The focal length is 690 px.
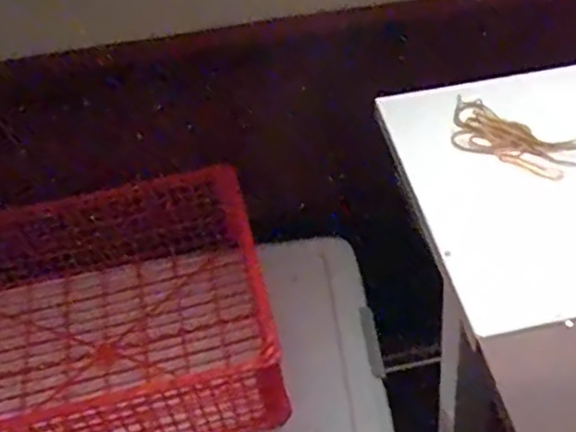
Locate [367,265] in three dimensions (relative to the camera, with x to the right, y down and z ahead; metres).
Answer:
(0.128, 0.081, 1.110)

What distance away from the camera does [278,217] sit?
115.0cm

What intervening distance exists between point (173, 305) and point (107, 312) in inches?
3.82

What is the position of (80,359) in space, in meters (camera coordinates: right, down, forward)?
(-0.293, 0.205, 1.028)

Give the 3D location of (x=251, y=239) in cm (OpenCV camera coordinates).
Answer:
(-5.8, 3.9, 116.3)

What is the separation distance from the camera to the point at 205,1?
2.581 ft

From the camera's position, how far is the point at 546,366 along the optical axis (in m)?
0.407

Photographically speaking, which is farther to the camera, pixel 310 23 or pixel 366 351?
pixel 366 351

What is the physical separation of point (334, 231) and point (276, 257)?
0.104 meters

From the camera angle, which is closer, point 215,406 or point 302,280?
point 215,406

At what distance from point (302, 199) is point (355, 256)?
12.8cm

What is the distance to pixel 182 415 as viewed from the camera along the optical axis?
2.902 feet

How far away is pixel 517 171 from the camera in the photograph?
0.552m

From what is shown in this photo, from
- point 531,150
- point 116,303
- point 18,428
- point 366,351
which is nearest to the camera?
point 531,150

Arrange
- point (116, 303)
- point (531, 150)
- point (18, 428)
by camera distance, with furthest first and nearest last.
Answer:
1. point (116, 303)
2. point (18, 428)
3. point (531, 150)

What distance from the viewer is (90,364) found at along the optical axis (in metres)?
1.025

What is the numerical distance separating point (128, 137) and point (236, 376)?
31.7 centimetres

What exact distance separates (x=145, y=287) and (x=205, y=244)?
119 millimetres

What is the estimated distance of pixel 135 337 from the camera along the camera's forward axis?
1063 millimetres

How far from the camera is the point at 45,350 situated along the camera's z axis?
3.408 ft

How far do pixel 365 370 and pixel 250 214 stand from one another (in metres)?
0.332

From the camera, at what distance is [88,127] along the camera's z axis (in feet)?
2.539

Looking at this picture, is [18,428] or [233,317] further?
[233,317]
